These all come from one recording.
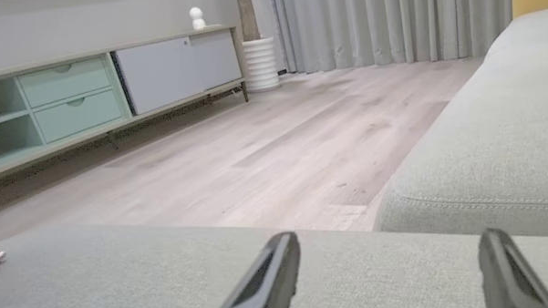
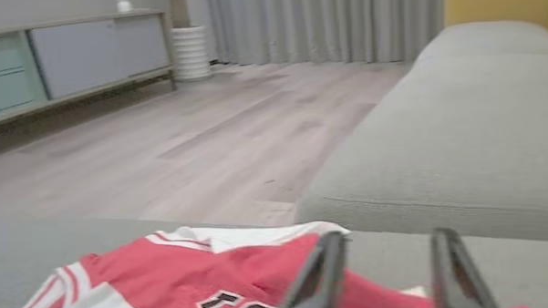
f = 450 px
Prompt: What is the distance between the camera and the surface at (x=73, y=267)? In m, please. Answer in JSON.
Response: {"answer_m": 0.40}

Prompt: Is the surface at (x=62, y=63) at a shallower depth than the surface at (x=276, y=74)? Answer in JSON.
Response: {"answer": true}

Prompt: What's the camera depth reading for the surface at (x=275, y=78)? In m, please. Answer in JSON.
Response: {"answer_m": 3.31}

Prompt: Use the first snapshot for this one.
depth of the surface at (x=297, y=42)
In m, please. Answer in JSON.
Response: {"answer_m": 4.04}

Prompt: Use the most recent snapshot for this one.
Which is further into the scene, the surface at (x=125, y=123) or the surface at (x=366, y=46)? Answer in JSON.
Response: {"answer": "surface at (x=366, y=46)"}

